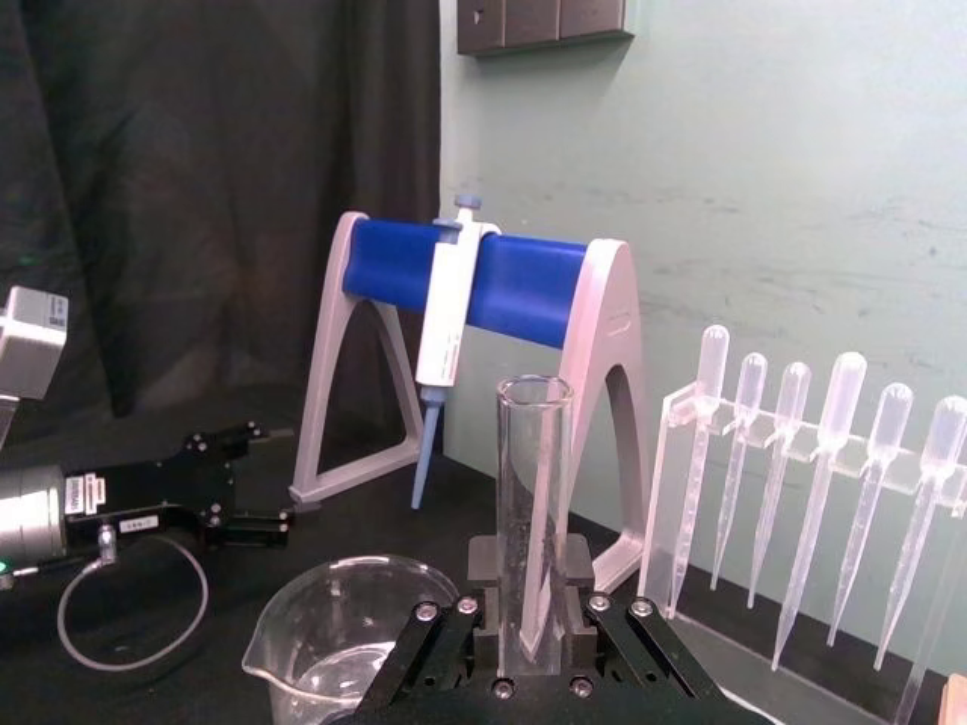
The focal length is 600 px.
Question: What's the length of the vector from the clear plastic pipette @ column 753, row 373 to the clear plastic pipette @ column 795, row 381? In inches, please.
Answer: About 0.9 inches apart.

